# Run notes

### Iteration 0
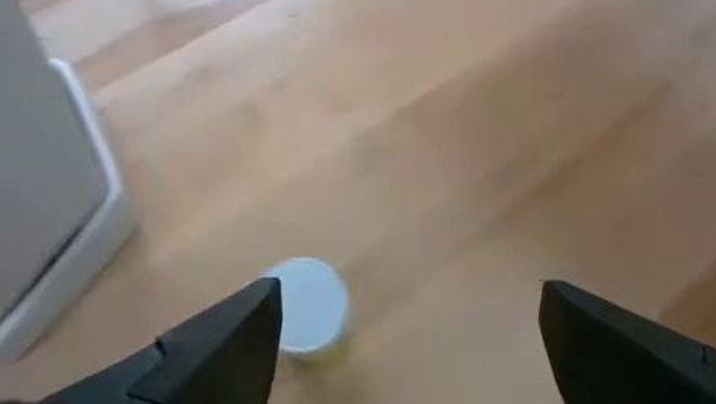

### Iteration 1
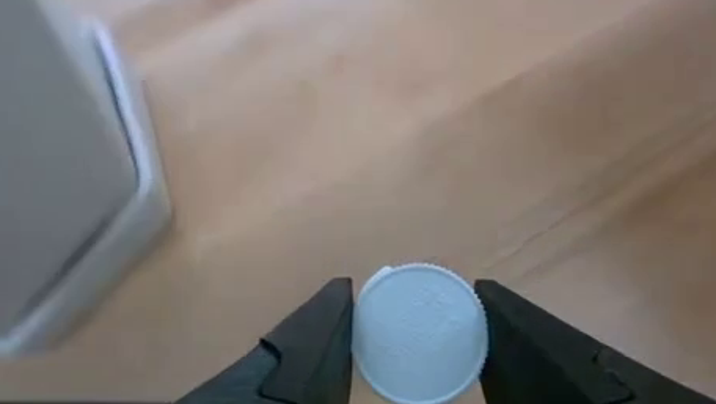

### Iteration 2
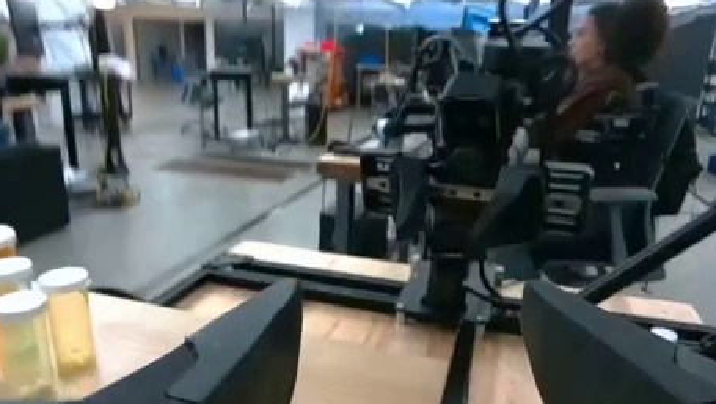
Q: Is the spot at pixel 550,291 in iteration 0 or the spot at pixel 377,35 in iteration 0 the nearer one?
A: the spot at pixel 550,291 in iteration 0
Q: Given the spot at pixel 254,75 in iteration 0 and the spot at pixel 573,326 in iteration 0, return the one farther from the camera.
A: the spot at pixel 254,75 in iteration 0
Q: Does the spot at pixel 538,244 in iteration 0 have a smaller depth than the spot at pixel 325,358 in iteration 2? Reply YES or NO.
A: YES
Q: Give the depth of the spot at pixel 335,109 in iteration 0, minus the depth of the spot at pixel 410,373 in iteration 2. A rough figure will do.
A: -95 mm
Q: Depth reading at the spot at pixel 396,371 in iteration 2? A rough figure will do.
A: 331 mm
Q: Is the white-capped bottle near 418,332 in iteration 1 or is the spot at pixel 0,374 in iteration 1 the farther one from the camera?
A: the spot at pixel 0,374 in iteration 1
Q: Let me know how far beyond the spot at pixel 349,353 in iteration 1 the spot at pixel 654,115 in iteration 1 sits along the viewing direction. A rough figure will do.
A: 101 mm
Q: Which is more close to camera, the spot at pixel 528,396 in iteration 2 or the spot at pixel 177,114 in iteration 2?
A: the spot at pixel 528,396 in iteration 2
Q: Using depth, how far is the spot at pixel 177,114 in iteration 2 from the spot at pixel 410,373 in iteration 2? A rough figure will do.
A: 5717 mm
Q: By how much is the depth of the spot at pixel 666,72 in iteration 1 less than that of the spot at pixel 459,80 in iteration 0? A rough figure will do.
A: 50 mm
